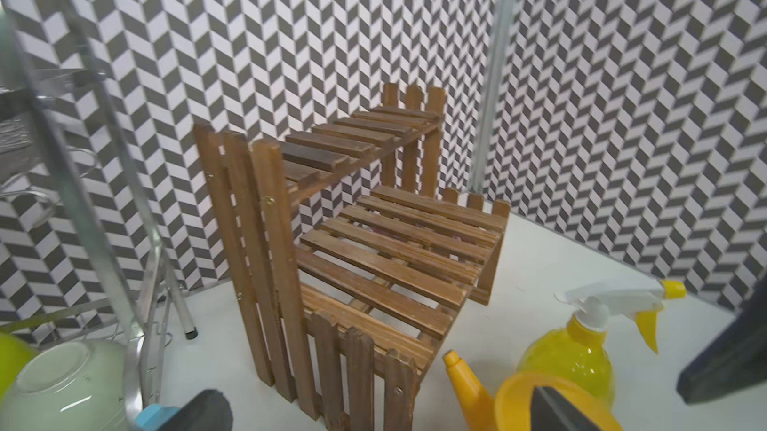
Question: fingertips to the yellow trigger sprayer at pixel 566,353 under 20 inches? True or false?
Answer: true

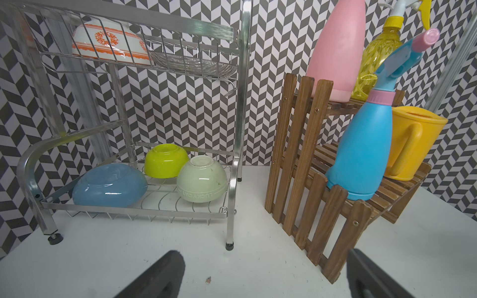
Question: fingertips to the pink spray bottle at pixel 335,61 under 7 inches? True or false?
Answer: false

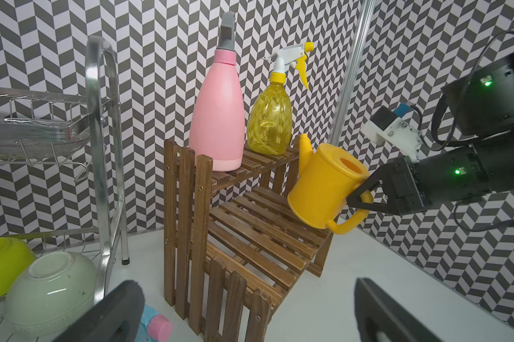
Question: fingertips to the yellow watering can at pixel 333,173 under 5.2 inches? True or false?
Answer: false

